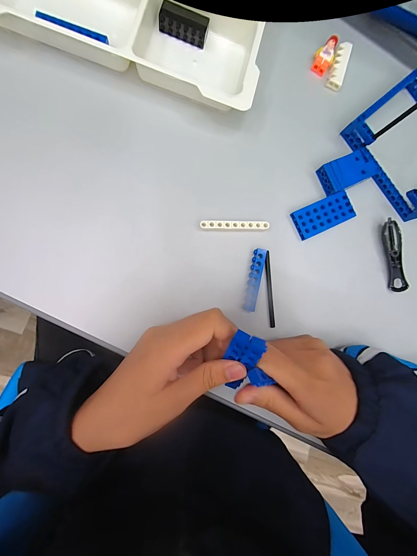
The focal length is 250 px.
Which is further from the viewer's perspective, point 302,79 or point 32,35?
point 302,79

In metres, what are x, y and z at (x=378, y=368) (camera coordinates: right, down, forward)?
(0.149, 0.079, 0.217)

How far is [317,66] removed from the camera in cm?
28.2

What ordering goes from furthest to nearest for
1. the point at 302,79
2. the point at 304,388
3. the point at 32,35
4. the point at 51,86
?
the point at 302,79 > the point at 51,86 > the point at 32,35 > the point at 304,388

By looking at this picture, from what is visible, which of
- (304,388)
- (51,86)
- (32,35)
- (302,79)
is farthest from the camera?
(302,79)

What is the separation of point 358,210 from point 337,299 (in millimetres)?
105

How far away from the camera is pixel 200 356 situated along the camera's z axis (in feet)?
0.70

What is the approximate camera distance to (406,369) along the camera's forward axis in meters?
0.22

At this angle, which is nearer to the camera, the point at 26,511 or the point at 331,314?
the point at 26,511

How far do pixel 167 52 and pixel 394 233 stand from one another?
0.31 metres

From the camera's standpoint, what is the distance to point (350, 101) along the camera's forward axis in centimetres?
29.8

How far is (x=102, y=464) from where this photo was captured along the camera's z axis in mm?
214

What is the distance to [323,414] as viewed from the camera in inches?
6.90

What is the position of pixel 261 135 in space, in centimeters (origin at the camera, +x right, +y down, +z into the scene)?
(5.8, -15.8, 27.6)

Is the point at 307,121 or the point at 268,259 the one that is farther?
the point at 307,121

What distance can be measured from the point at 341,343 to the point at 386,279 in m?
0.09

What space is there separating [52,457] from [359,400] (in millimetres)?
231

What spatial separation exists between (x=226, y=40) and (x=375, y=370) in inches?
14.28

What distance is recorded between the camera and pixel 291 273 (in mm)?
264

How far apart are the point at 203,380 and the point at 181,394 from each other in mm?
17

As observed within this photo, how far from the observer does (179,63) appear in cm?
25.8

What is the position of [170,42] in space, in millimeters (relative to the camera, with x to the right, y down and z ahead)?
(-40, -245, 259)

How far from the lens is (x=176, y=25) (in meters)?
0.25
